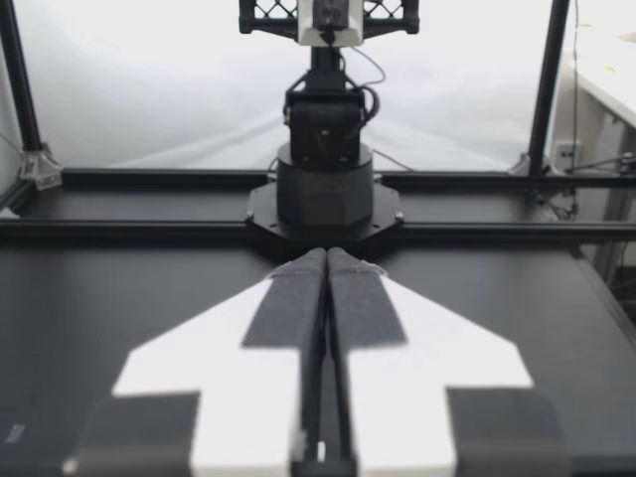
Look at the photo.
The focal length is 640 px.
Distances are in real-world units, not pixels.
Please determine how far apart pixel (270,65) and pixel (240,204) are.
Close to 24.8 cm.
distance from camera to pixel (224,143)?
It's 104.1 cm away.
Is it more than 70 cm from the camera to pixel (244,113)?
yep
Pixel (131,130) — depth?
100.7 cm.
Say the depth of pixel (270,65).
Approximately 98.5 cm.
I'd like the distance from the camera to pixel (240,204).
Roughly 87.8 cm from the viewpoint.
